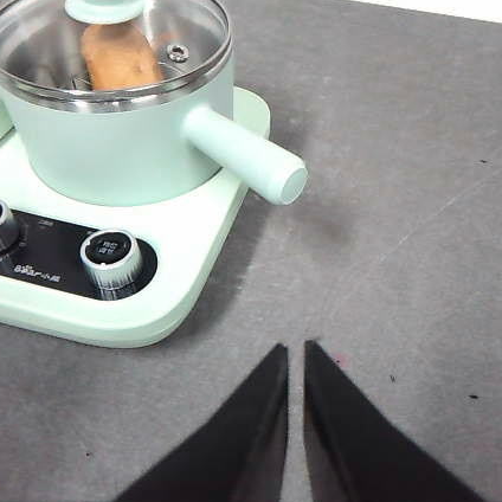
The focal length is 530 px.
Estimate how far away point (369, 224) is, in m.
0.447
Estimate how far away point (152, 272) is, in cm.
33.3
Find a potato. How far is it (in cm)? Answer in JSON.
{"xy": [120, 57], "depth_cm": 34.8}
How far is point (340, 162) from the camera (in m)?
0.498
